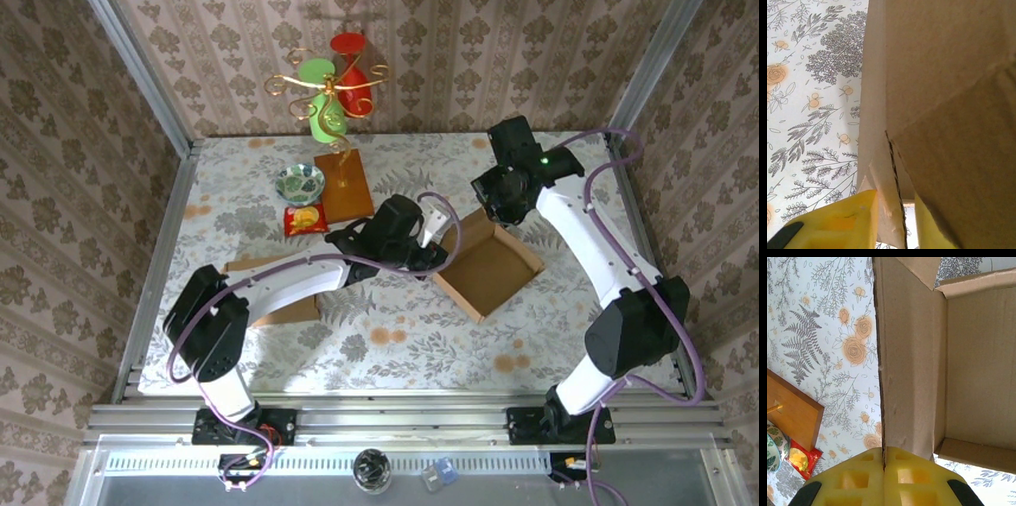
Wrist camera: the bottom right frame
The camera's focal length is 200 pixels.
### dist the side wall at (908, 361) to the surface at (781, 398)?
Roughly 37.5 cm.

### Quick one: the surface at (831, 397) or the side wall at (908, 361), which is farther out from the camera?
The surface at (831, 397).

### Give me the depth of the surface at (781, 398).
Roughly 41.6 cm.

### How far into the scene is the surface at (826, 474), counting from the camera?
Roughly 6.7 cm.

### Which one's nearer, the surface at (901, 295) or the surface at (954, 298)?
The surface at (901, 295).

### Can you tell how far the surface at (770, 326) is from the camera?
Roughly 39.0 cm.

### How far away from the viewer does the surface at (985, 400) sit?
Roughly 24.9 cm.

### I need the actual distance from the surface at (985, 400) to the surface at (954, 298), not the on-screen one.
Roughly 12.6 cm.

